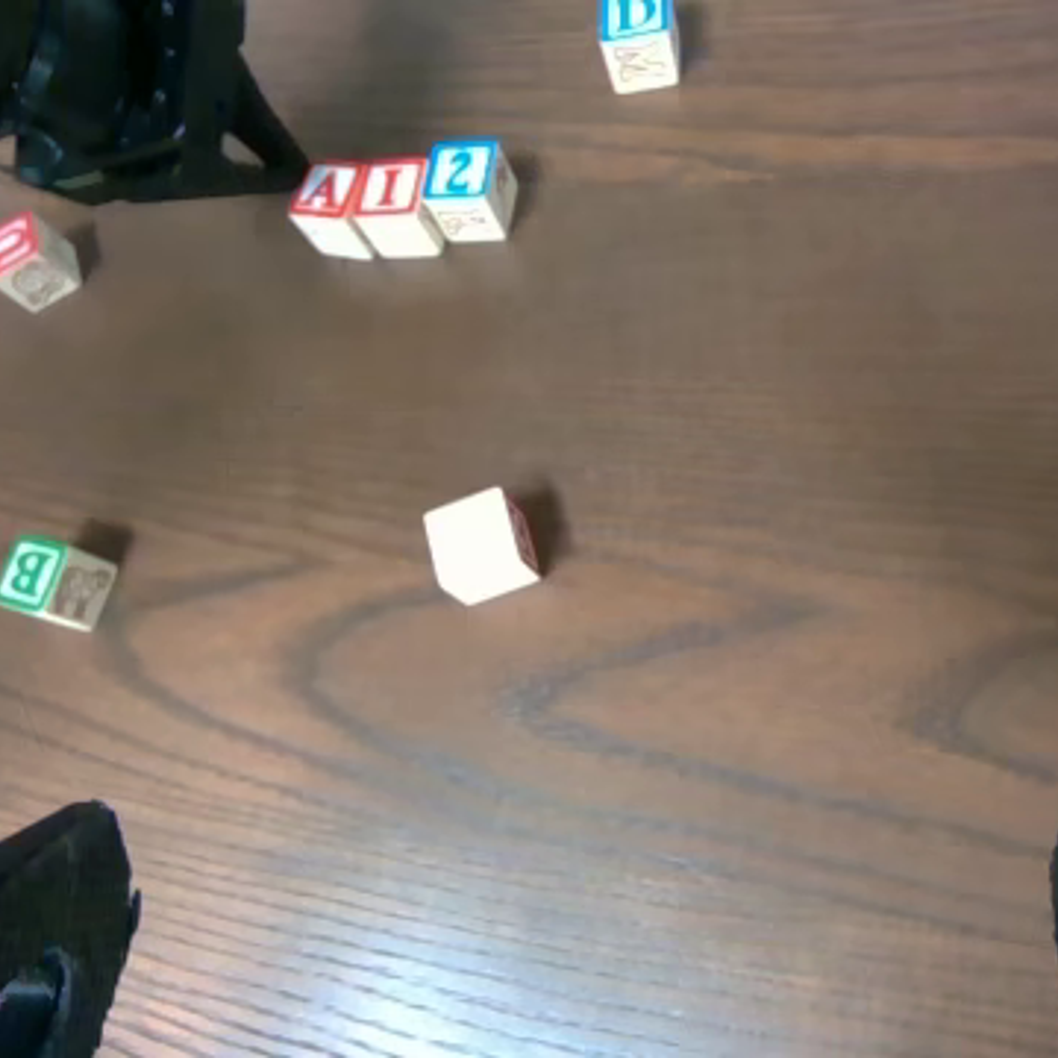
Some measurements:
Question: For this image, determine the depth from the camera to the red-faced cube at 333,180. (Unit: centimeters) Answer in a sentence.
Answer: Measured from the camera, the red-faced cube at 333,180 is 41.5 cm away.

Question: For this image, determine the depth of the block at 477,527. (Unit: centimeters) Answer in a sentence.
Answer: Measured from the camera, the block at 477,527 is 34.1 cm away.

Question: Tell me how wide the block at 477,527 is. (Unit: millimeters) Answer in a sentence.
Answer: The breadth of the block at 477,527 is about 35 mm.

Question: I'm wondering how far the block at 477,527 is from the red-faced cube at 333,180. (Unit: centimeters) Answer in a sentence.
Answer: The vector from the red-faced cube at 333,180 to the block at 477,527 has a length of 18.3 cm.

